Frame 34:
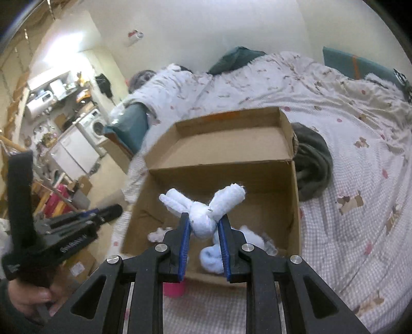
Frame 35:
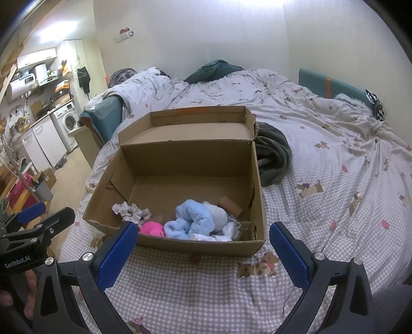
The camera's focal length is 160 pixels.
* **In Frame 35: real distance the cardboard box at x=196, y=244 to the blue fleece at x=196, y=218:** 7.0 cm
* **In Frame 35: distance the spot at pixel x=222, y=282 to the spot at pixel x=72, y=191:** 175.5 cm
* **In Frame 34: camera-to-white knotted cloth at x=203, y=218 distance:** 11.5 cm
